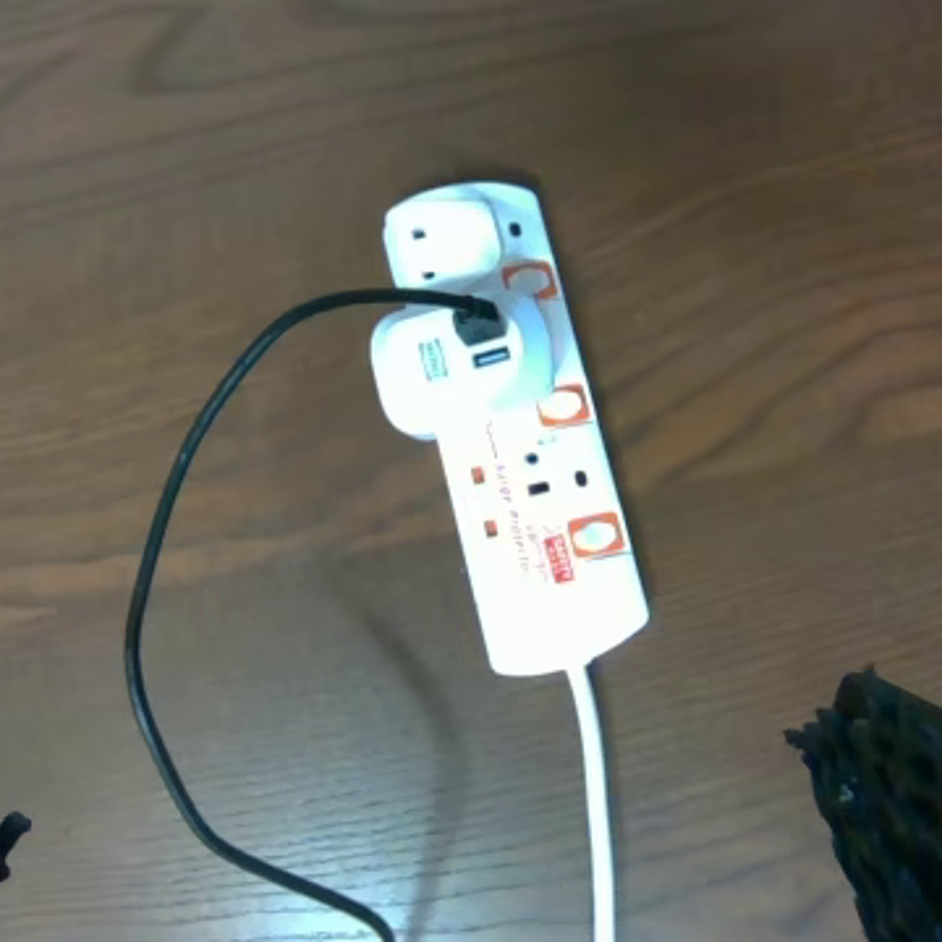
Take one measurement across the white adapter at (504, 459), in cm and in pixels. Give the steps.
Physical size ~ 20.7 cm
Opposite edges: (428, 191), (564, 669)
Size in pixels = sqrt((564 - 428)**2 + (669 - 191)**2) = 497 px
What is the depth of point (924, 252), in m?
0.350
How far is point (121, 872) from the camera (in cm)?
38.5
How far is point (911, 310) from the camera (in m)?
0.348
